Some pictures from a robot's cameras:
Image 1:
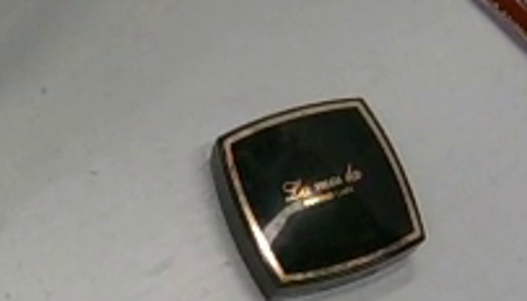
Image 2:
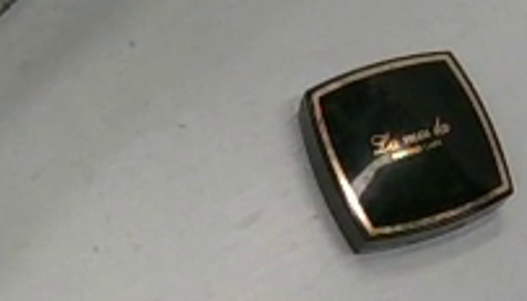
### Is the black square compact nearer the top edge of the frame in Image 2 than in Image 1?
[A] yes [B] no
[A]

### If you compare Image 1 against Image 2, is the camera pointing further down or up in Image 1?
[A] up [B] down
[A]

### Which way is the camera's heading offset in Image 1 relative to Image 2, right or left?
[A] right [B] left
[A]

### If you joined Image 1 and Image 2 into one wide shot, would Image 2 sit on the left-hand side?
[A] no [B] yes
[B]

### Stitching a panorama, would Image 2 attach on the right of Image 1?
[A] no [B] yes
[A]

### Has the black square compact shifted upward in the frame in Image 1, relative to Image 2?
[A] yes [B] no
[B]

